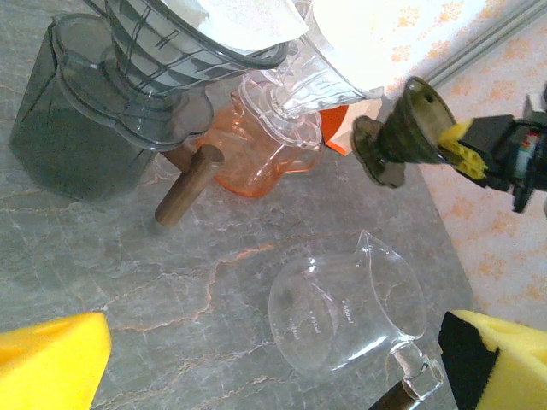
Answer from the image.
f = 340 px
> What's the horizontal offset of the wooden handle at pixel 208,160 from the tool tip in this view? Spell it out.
Left by four centimetres
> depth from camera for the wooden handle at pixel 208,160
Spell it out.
Twenty-two centimetres
